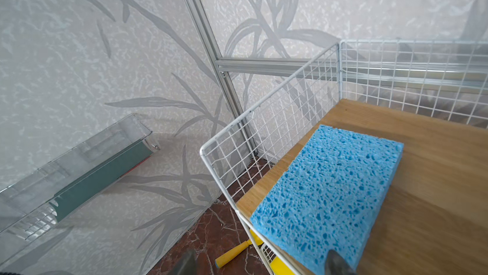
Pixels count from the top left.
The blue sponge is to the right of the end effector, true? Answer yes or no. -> yes
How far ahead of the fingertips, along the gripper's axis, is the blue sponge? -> 5.3cm
